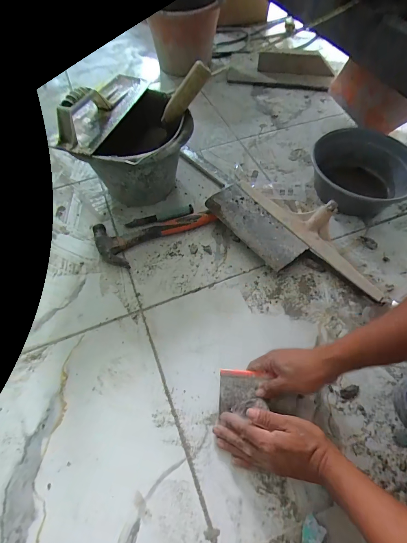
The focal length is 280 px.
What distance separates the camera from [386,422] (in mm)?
434

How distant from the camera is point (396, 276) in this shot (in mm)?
568

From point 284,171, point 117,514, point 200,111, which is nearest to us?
point 117,514

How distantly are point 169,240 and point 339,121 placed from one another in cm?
73.3

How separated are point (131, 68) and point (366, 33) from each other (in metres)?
0.898

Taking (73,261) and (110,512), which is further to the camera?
(73,261)

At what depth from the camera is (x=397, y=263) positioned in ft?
1.922

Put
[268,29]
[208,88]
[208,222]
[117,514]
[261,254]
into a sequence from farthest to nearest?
[268,29], [208,88], [208,222], [261,254], [117,514]

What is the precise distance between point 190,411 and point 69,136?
20.90 inches

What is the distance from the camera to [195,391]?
1.505ft

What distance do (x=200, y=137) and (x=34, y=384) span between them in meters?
0.734

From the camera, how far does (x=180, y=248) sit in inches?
23.98

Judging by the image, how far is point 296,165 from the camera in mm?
764

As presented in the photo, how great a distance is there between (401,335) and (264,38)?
152.3 centimetres

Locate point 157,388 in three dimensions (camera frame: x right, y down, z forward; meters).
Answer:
(-0.077, 0.195, 0.462)

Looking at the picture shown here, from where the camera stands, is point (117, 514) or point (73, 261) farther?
point (73, 261)

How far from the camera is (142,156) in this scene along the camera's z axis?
518 millimetres

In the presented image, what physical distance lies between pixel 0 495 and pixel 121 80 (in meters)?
0.827

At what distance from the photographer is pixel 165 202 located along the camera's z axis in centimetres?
68.0

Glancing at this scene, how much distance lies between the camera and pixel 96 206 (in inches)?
27.02

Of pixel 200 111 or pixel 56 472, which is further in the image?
pixel 200 111

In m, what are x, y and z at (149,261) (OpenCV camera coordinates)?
(-0.115, -0.022, 0.598)

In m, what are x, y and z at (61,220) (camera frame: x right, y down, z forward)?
(-0.338, -0.123, 0.662)
